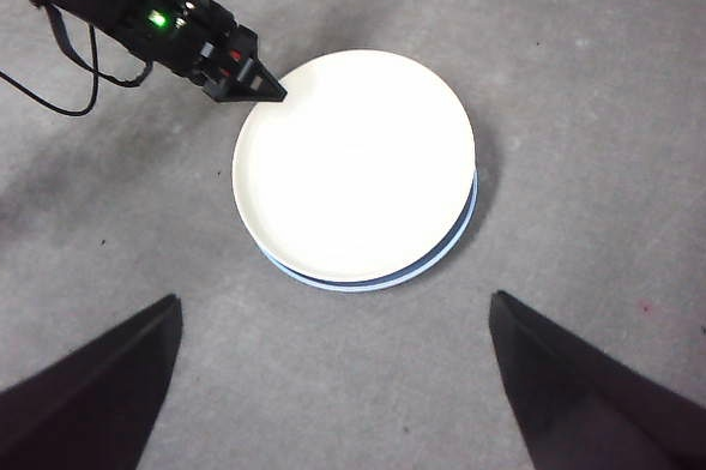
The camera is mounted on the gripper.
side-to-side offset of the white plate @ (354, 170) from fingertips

1.6cm right.

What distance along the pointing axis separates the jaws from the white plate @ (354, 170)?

33.3cm.

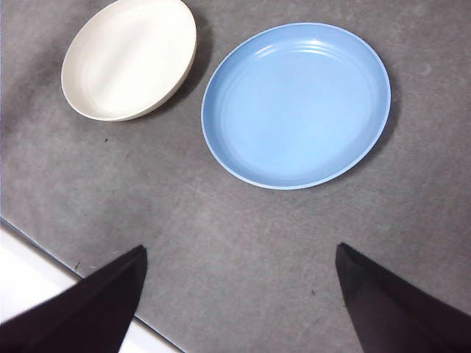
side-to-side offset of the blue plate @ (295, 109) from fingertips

6.0cm right.

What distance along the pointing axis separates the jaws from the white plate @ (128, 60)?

38.4cm.

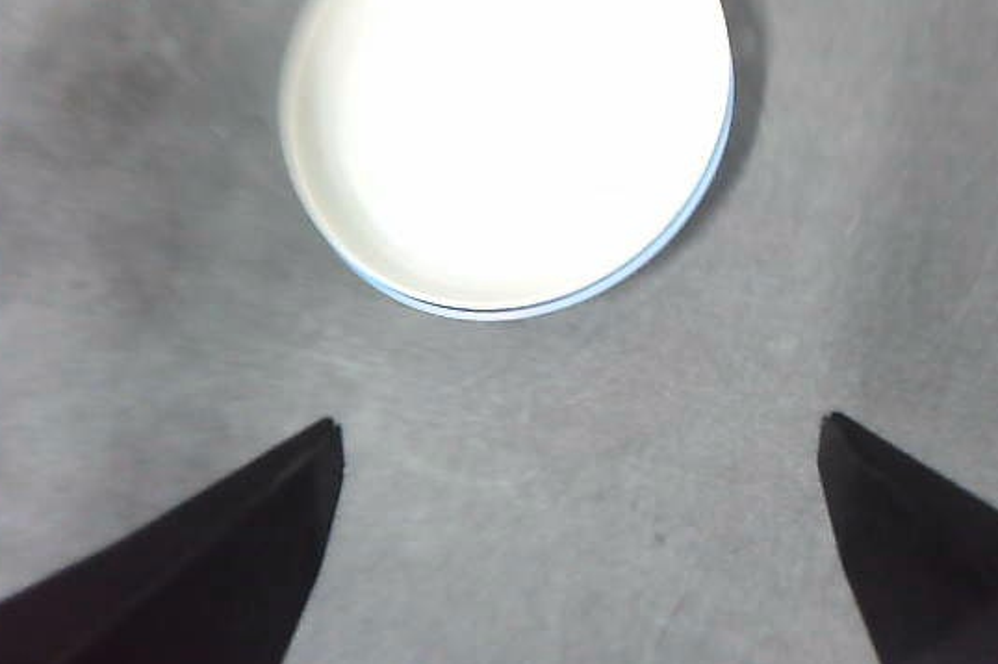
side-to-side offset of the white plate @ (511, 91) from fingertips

3.3cm left.

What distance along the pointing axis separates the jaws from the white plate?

28.7cm.

